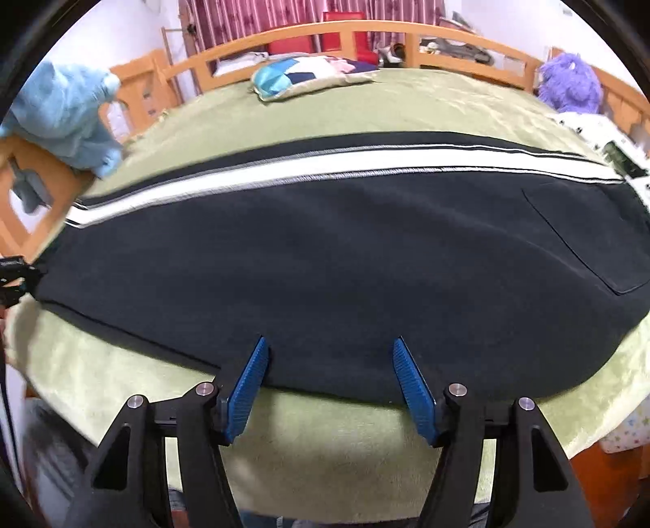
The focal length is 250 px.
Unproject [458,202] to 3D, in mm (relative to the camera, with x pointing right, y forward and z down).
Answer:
(104, 177, -60)

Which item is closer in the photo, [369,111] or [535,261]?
[535,261]

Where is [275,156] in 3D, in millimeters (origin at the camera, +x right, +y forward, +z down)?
(-57, 238, -127)

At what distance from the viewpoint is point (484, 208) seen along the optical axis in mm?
171

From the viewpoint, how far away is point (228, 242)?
0.18 meters

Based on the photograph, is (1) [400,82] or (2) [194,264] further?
(1) [400,82]

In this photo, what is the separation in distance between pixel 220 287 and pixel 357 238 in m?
0.10

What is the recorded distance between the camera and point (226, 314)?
14.2cm

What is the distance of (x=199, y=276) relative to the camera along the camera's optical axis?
6.34 inches

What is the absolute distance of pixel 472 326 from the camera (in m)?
0.12

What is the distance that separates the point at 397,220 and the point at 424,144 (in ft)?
0.42

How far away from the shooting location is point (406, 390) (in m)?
0.09

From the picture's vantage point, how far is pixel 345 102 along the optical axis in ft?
1.42

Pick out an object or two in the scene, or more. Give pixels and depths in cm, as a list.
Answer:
- black pants (325,260): 15.5 cm

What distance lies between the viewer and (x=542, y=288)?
0.401ft

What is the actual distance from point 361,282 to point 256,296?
63 mm

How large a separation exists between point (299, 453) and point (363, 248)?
0.407ft

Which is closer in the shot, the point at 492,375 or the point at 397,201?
the point at 492,375
